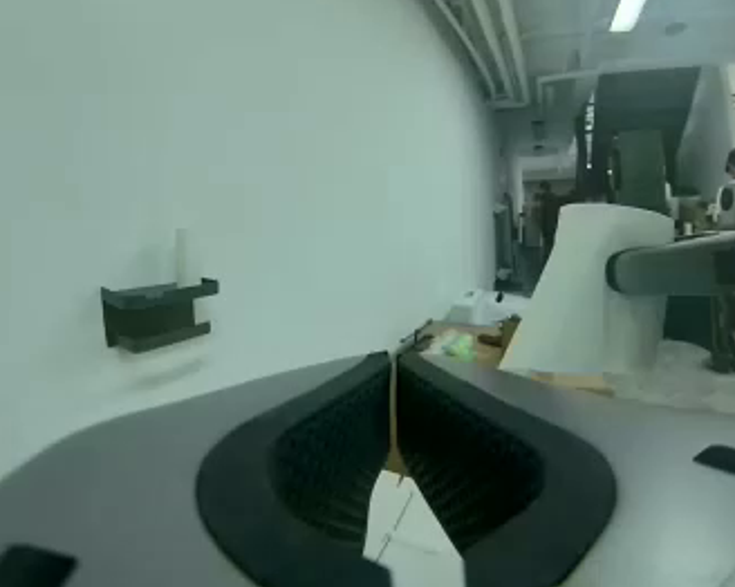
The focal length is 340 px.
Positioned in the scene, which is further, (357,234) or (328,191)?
(357,234)

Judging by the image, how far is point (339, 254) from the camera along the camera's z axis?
3.532 ft

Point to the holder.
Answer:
[160, 312]

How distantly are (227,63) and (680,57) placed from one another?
15.813 ft

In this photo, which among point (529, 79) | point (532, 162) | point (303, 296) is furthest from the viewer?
point (532, 162)

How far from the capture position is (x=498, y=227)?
13.526 ft

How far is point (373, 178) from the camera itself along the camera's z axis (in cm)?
122.6

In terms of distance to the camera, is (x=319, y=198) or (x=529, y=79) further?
(x=529, y=79)

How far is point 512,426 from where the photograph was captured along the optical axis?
0.076m

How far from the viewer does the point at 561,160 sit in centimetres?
416.3

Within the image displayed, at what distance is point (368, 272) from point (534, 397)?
116.6 cm

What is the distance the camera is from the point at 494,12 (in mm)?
1933

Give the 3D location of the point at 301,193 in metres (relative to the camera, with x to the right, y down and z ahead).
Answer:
(-0.183, -0.265, 0.883)

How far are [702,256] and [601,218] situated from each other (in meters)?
0.066

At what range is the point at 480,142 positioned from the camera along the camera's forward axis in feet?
10.319

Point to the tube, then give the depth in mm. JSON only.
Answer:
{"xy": [180, 261], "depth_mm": 559}

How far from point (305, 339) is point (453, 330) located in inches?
33.15

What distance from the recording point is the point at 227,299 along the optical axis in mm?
716

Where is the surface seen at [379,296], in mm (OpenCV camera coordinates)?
(48, 14, 1339)
